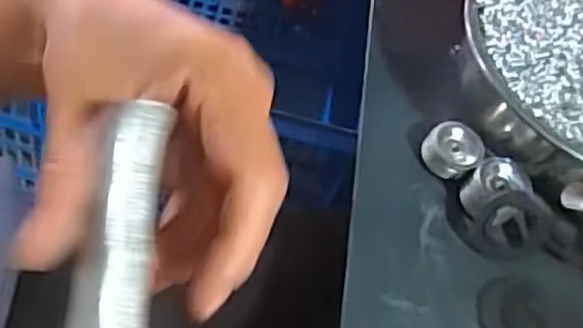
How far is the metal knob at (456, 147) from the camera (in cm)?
45.0
